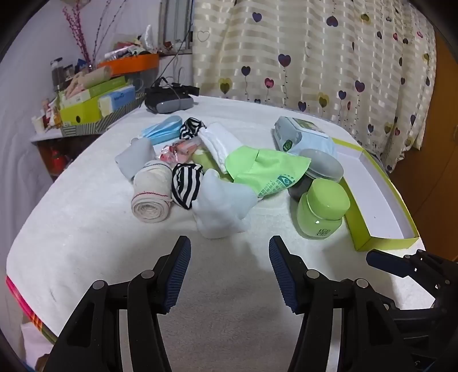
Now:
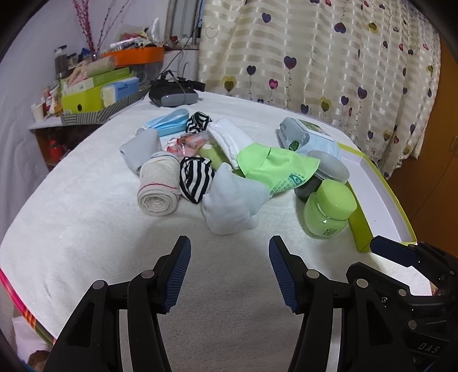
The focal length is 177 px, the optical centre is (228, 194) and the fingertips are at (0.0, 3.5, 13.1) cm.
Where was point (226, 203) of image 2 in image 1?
[213, 209]
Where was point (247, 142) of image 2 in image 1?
[236, 145]
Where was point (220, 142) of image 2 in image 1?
[210, 148]
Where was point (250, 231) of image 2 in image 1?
[241, 235]
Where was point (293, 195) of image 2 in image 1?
[286, 195]
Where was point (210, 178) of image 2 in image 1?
[200, 184]
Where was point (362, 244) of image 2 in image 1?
[360, 243]
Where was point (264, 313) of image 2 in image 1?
[254, 316]
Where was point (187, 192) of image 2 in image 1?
[179, 198]
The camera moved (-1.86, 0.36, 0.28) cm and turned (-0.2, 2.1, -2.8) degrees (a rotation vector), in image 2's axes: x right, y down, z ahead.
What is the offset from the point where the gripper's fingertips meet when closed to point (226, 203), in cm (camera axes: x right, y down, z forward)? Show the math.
In image 1: (213, 209)
Lens distortion: small
Corrected for the turn = (213, 209) rotated by (0.2, -2.1, 2.8) degrees = (206, 208)
Shift in x = 206 − 226 = -20 px
Pixels from centre = 206 − 228 = -22 px
Depth = (focal length × move right − pixels from centre × move ahead) / shift = (177 × (-1.86) − (-22) × 0.28) / (-20) = (-329.22 − (-6.16)) / (-20) = -323.06 / (-20) = 16.2 cm
Right of the camera = (x − centre x) × depth / focal length = (226 − 228) × 16.2 / 177 = -0.2 cm
Down from the camera = (y − centre y) × depth / focal length = (203 − 194) × 16.2 / 177 = 0.8 cm
From the fingertips = (right, down, depth) − fingertips = (-0.2, 0.8, 16.2) − (0.0, 3.5, 13.1) = (-0.2, -2.7, 3.1) cm
If I closed now, would that point be between the fingertips? no
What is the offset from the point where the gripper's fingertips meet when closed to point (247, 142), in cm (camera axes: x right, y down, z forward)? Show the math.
In image 1: (236, 145)
Lens distortion: small
Corrected for the turn = (236, 145) rotated by (0.2, -2.1, 2.8) degrees = (232, 145)
Shift in x = 232 − 247 = -15 px
Pixels from centre = 232 − 228 = 4 px
Depth = (focal length × move right − pixels from centre × move ahead) / shift = (177 × (-1.86) − 4 × 0.28) / (-15) = (-329.22 − 1.12) / (-15) = -330.34 / (-15) = 22.0 cm
Right of the camera ≈ 2.4 cm
Down from the camera ≈ -6.7 cm
From the fingertips = (right, down, depth) − fingertips = (2.4, -6.7, 22.0) − (0.0, 3.5, 13.1) = (2.4, -10.2, 8.9) cm
If I closed now, would that point be between the fingertips? no
